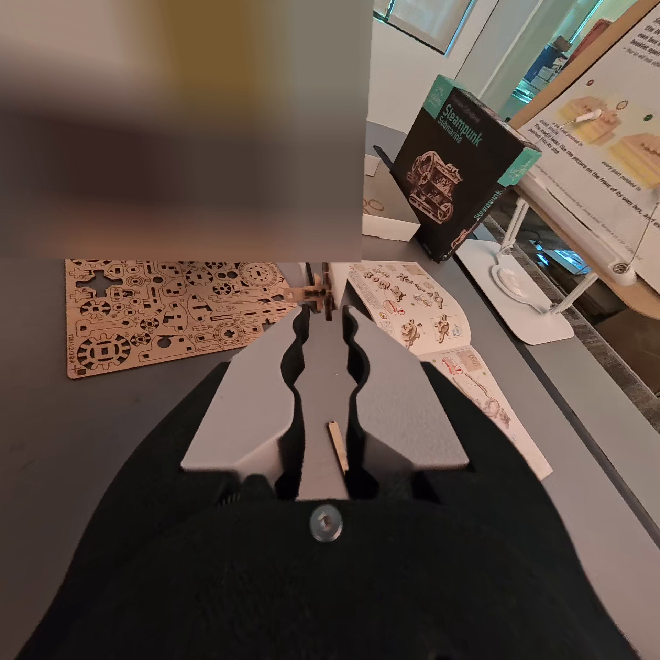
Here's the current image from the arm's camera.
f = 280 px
Prompt: What's the spatial distance between the spot at pixel (x=562, y=553) and the spot at pixel (x=383, y=30), in cm?
Response: about 335.5 cm

Prompt: Depth check: which is nearer the camera, the spot at pixel (x=489, y=94) or the spot at pixel (x=383, y=30)?
Response: the spot at pixel (x=383, y=30)

Prompt: Give me the depth of the spot at pixel (x=501, y=479). Answer in cm.
Response: about 6.0 cm

Prompt: How far does the camera sit from the spot at pixel (x=576, y=193), in cm?
Response: about 33.2 cm

Prompt: Now determine: the spot at pixel (x=246, y=303) or the spot at pixel (x=562, y=553), which is farther from the camera?
Response: the spot at pixel (x=246, y=303)

Prompt: Estimate how far the spot at pixel (x=501, y=479) lies from the spot at pixel (x=576, y=193) in the physical scene. Answer in cm.
Response: about 42.3 cm

Prompt: I need to know: is the spot at pixel (x=602, y=96) over 60 cm from the camera?
Response: no

